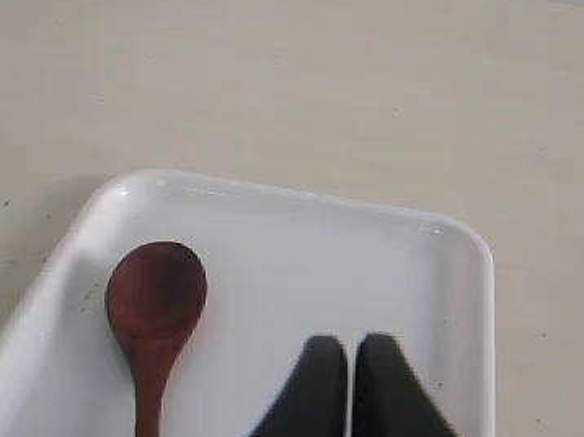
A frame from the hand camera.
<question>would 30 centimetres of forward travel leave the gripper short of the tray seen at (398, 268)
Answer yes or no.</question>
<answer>No.</answer>
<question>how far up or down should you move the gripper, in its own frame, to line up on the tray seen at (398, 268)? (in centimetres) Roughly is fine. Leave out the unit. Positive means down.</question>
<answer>10</answer>
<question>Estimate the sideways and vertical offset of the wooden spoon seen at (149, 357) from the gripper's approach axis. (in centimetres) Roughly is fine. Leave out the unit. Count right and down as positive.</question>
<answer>[-8, 11]</answer>
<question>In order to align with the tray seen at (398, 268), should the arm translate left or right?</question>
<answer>right</answer>
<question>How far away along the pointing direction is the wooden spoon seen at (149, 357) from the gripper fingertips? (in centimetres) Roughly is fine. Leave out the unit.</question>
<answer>17</answer>
